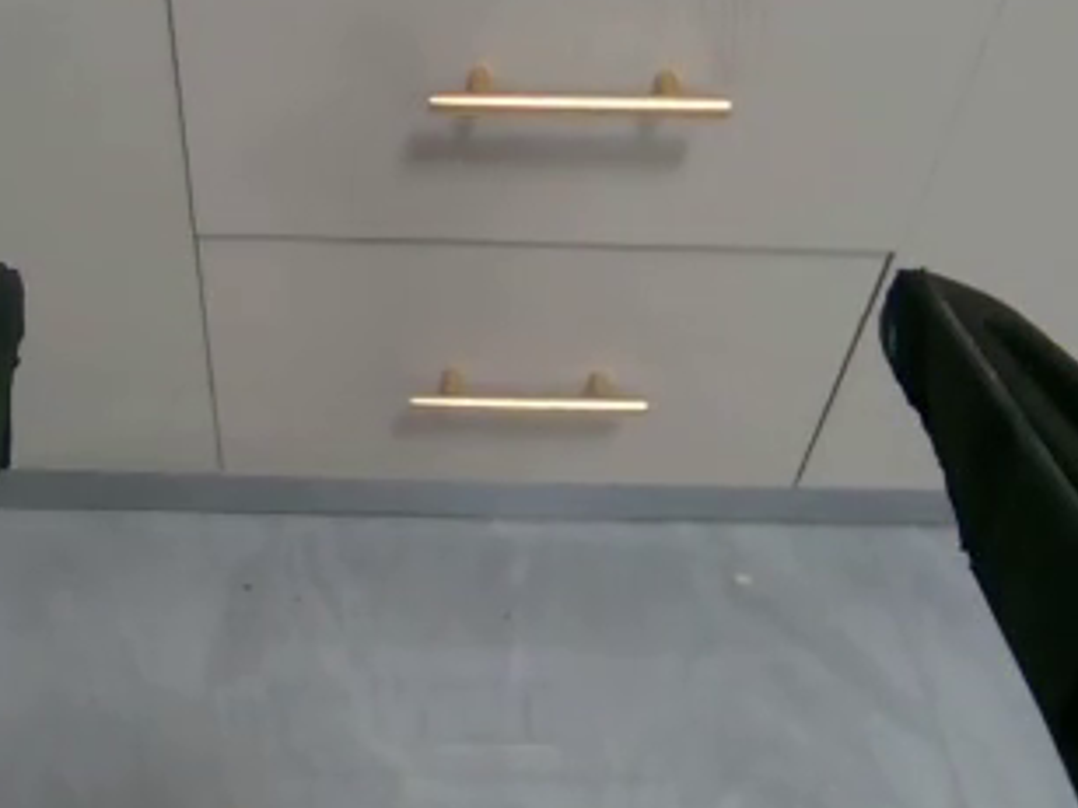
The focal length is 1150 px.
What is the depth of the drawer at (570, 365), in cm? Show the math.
True size: about 43.0 cm
Endpoints: (215, 356), (838, 372)
Size in the image = sqrt((838 - 215)^2 + (372 - 356)^2) = 623 px
Depth = focal length * true size / size in the image = 1150 * 43.0 / 623 = 79.4 cm
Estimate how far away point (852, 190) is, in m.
0.68
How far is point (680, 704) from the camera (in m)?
0.80
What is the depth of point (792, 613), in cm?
85.8
